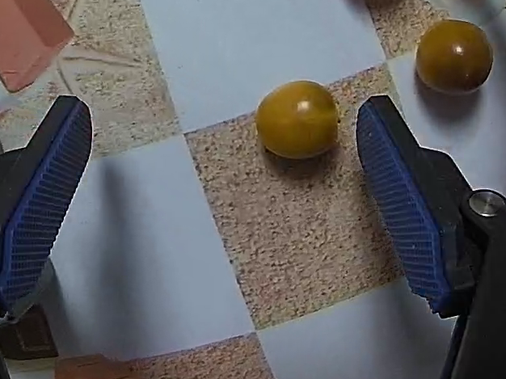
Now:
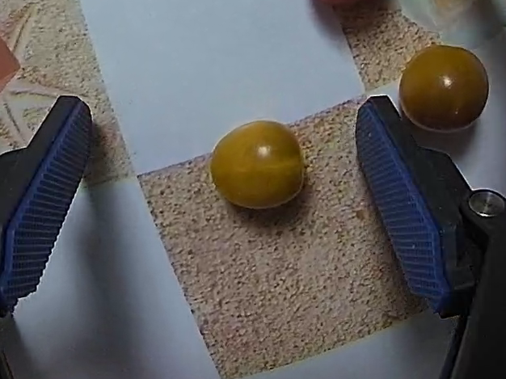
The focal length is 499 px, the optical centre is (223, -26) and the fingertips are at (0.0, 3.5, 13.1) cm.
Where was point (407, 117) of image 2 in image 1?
[422, 85]
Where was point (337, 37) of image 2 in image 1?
[362, 12]
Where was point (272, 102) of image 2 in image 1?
[306, 67]
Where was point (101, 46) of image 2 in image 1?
[153, 16]
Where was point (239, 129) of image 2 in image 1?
[283, 87]
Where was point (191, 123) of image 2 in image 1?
[234, 86]
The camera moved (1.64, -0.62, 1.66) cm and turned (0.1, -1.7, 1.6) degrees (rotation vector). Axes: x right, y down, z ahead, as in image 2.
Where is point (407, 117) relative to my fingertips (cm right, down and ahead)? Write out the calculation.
Match in image 1: (422, 85)
Lens distortion: large, but it mostly cancels out here
Without the rotation = (422, 85) rotated by (-0.1, 1.7, -1.6) degrees = (443, 81)
Shift in x = 443 - 407 = 36 px
Pixels from centre = 443 - 223 = 220 px
Depth = (focal length · move right - pixels from centre · move ahead) / shift = (499 · 1.64 - 220 · 1.66) / 36 = (818.36 - 365.2) / 36 = 453.16 / 36 = 12.6 cm
Right of the camera ≈ 5.0 cm
Down from the camera ≈ 3.9 cm
From the fingertips = (right, down, depth) - fingertips = (5.0, 3.9, 12.6) - (0.0, 3.5, 13.1) = (5.0, 0.4, -0.5) cm
If I closed now, would that point be between the fingertips? no
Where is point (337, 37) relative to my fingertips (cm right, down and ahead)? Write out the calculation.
Match in image 1: (362, 12)
Lens distortion: small
Without the rotation = (362, 12) rotated by (-0.1, 1.7, -1.6) degrees = (379, 9)
Shift in x = 379 - 337 = 42 px
Pixels from centre = 379 - 223 = 156 px
Depth = (focal length · move right - pixels from centre · move ahead) / shift = (499 · 1.64 - 156 · 1.66) / 42 = (818.36 - 258.96) / 42 = 559.4 / 42 = 13.3 cm
Right of the camera = (x - centre x) · depth / focal length = (337 - 223) · 13.3 / 499 = 3.0 cm
Down from the camera = (y - centre y) · depth / focal length = (37 - (-26)) · 13.3 / 499 = 1.7 cm
From the fingertips = (right, down, depth) - fingertips = (3.0, 1.7, 13.3) - (0.0, 3.5, 13.1) = (3.0, -1.8, 0.2) cm
If I closed now, would that point be between the fingertips? maybe
